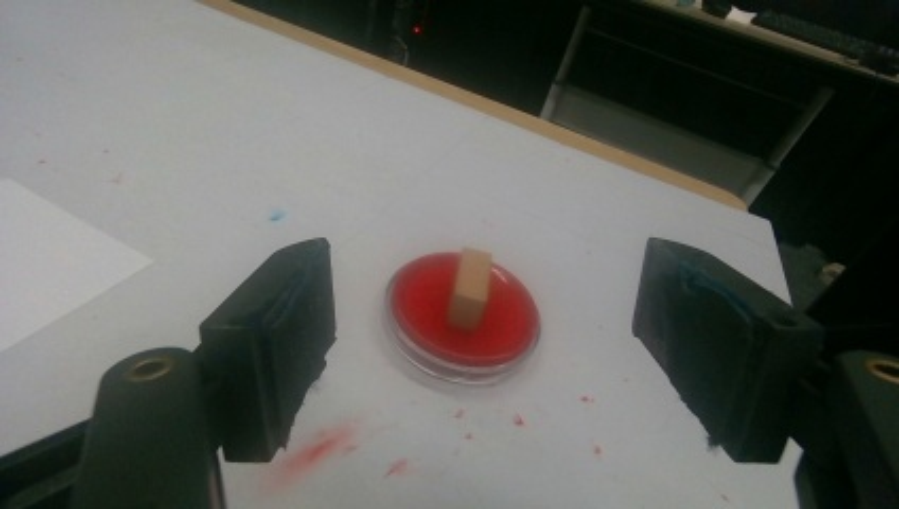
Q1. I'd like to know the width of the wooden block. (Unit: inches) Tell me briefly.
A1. 0.6 inches

